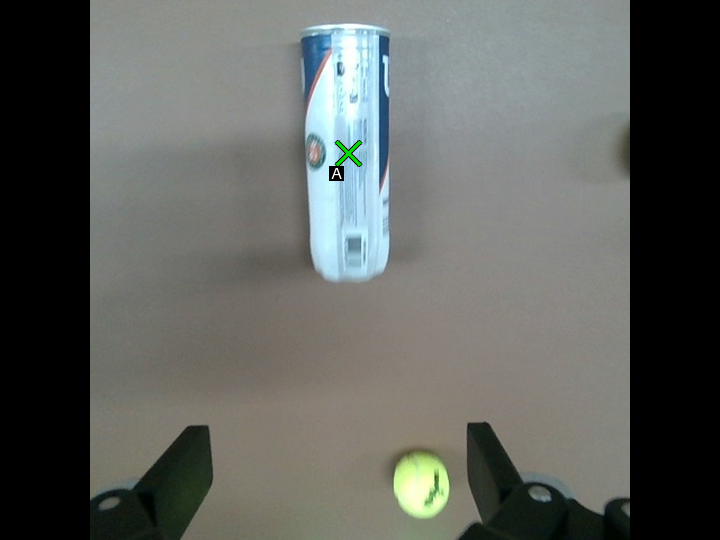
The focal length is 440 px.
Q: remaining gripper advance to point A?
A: About 20.9 centimetres
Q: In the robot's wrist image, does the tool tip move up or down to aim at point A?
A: Up
